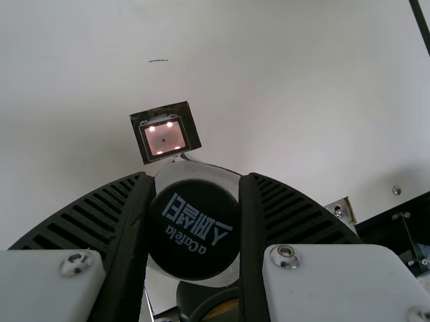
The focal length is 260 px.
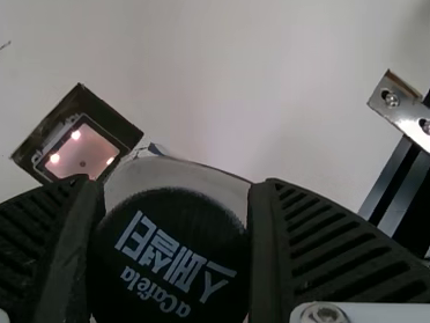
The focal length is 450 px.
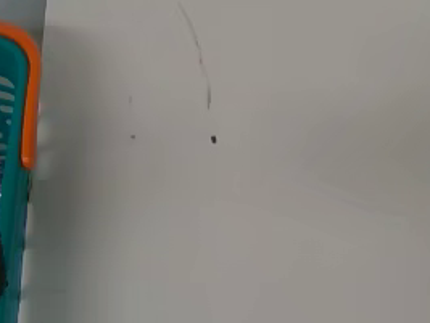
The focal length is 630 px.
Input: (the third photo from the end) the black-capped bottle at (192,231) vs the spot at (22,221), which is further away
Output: As for the black-capped bottle at (192,231) and the spot at (22,221), the farther away is the spot at (22,221).
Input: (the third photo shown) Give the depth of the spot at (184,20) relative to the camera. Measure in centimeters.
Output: The distance from the camera to the spot at (184,20) is 50.6 centimeters.
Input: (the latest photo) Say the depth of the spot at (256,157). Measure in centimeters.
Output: The z-distance from the camera to the spot at (256,157) is 44.9 centimeters.
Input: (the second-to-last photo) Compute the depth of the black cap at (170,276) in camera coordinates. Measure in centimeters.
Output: The photo places the black cap at (170,276) at a depth of 10.4 centimeters.
